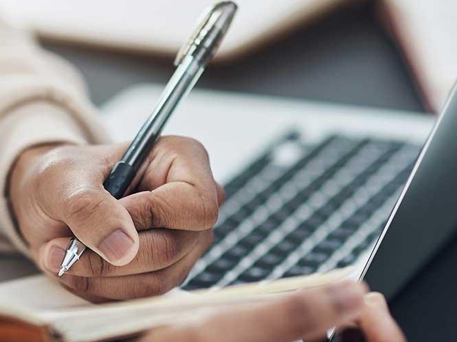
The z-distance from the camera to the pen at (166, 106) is 20.8in.
